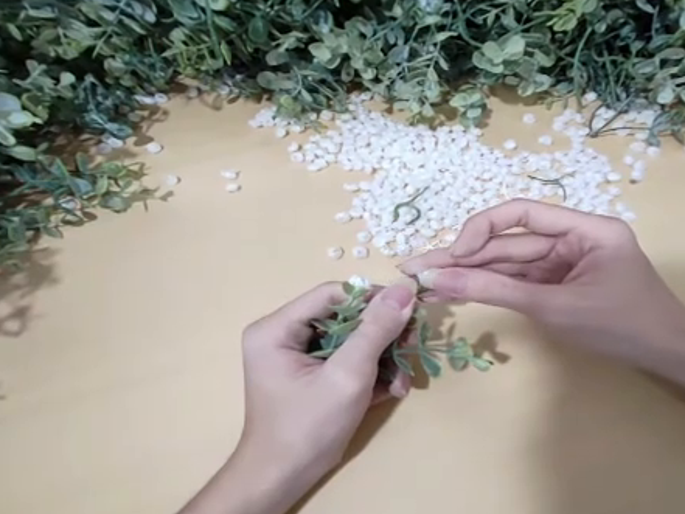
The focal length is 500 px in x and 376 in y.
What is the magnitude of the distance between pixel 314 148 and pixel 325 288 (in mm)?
175

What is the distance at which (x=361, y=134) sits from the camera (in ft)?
1.188

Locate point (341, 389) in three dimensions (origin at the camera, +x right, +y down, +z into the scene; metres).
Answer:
(0.000, 0.070, 0.200)

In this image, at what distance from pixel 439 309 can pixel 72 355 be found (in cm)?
21.4

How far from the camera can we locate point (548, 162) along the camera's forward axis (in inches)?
12.90

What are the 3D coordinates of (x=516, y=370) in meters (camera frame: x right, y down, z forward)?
(0.096, 0.082, 0.260)

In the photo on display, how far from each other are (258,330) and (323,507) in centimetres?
11.9

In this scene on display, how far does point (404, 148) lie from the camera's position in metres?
0.349

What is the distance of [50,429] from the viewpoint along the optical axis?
28.9 cm

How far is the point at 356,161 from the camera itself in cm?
35.1

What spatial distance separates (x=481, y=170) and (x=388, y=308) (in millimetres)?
168

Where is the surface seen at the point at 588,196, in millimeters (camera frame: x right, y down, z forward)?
(160, -52, 308)

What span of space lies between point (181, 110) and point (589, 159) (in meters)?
0.305

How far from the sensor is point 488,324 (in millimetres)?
276

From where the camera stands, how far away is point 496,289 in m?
0.220

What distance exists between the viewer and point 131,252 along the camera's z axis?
13.59 inches

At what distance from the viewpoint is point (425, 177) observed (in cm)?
33.3
